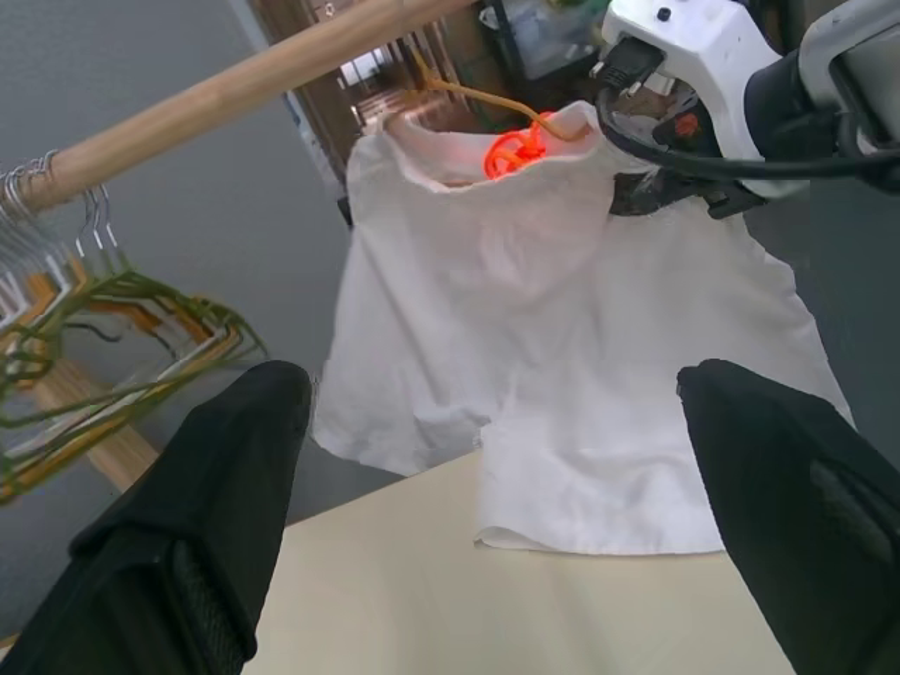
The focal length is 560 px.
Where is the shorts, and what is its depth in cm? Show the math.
Position in the image: (563, 352)
Edge pixels: (340, 297), (829, 363)
Size in the image = √((829 - 340)² + (363 - 297)²) = 493 px
Real size ≈ 35.2 cm
Depth = focal length · real size / size in the image = 560 · 35.2 / 493 = 40.0 cm
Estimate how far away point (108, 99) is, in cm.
51.6
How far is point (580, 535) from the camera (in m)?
0.34
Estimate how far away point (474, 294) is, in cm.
44.7
